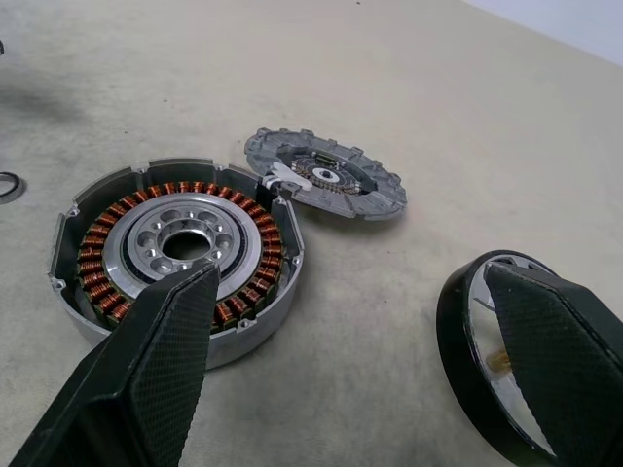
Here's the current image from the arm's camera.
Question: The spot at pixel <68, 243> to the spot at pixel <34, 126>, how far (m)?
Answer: around 0.112 metres

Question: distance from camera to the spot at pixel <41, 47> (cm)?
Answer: around 26.8 centimetres

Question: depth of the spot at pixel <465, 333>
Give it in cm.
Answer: around 13.1 centimetres

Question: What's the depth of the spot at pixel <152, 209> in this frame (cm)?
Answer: around 16.0 centimetres

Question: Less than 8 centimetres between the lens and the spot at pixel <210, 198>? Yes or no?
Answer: no

